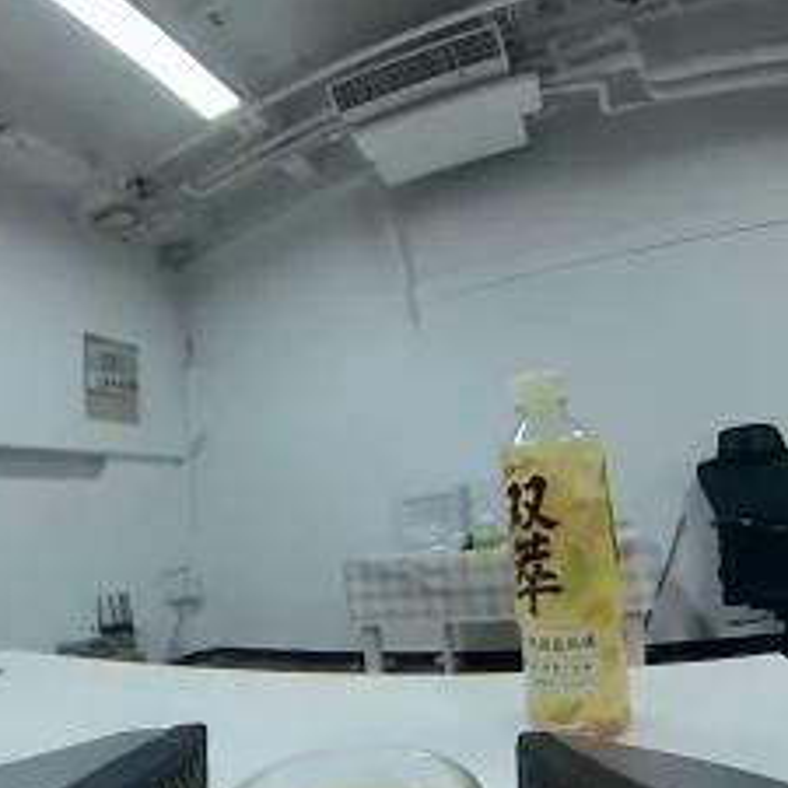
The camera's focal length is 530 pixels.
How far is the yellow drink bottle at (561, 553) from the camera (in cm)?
28.1
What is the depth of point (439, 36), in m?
2.021
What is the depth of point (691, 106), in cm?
230.0
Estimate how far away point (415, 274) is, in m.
3.024
